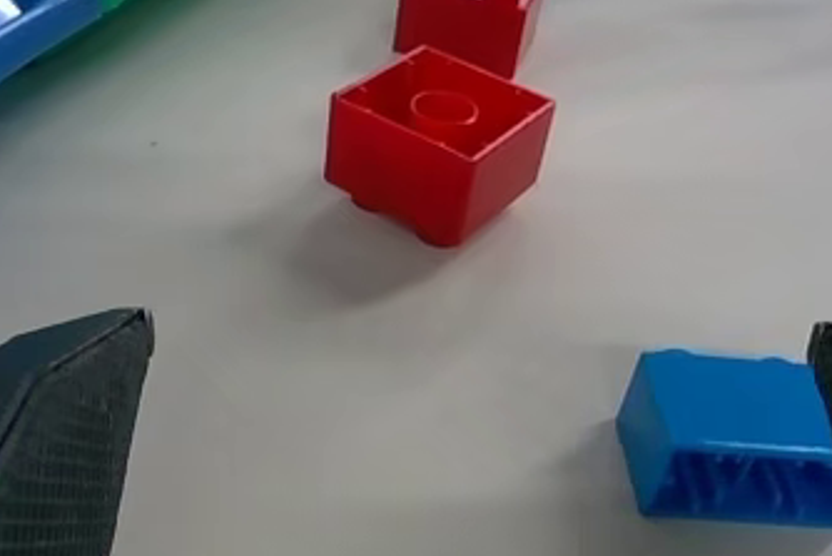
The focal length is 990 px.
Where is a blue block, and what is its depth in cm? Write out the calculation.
Position in the image: (728, 440)
Edges: (731, 520), (742, 359)
Apparent size = sqrt((742 - 731)^2 + (520 - 359)^2) = 161 px
True size: about 2.4 cm
Distance from the camera = focal length * true size / apparent size = 990 * 2.4 / 161 = 14.8 cm
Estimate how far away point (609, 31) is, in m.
0.276
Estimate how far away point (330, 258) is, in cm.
18.5
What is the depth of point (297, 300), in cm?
17.5
